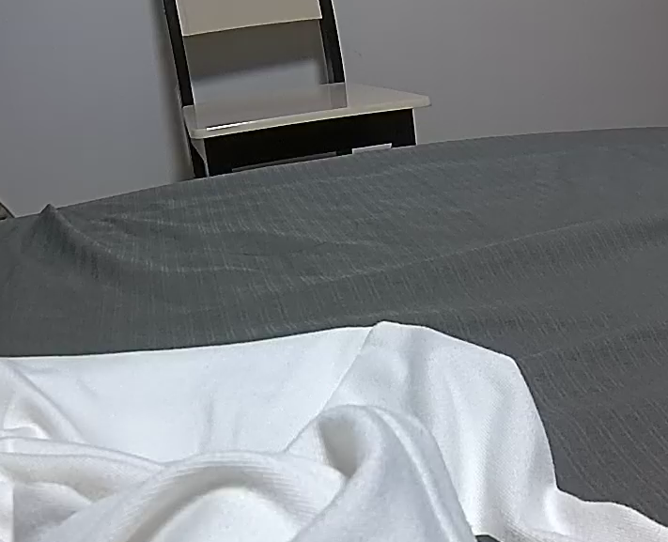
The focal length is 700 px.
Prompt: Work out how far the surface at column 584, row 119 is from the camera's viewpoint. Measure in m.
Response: 1.76

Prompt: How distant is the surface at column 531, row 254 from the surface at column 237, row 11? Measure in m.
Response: 1.28

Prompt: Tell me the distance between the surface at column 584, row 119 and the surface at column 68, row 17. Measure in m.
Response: 1.30

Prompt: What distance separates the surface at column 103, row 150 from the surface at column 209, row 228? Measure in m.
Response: 1.26

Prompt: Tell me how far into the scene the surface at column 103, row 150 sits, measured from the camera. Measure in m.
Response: 1.54

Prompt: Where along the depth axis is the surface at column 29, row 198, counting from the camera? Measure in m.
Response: 1.53

